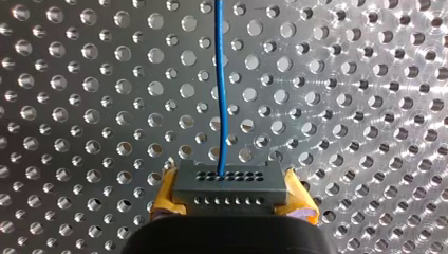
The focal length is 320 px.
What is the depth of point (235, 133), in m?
0.21
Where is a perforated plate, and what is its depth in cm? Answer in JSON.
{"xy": [336, 69], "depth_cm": 20.0}
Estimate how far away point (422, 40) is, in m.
0.20
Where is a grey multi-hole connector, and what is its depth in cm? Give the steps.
Position in the image: (244, 193)
Opposite edges: (173, 187), (285, 187)
Apparent size = 285 - 173 = 112 px
Real size ≈ 4.0 cm
Depth = focal length · real size / apparent size = 320 · 4.0 / 112 = 11.4 cm
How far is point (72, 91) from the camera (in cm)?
20.1
